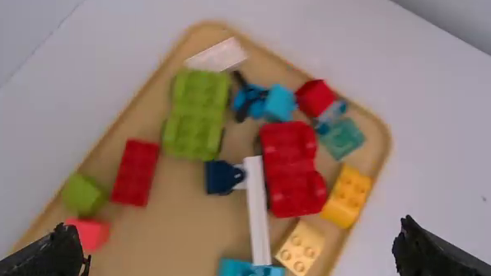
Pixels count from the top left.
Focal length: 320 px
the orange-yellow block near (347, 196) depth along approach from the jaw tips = 7.4in
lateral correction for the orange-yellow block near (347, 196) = right
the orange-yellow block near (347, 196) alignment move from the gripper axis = 4.4in right, 5.2in down
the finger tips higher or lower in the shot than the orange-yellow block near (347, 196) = lower
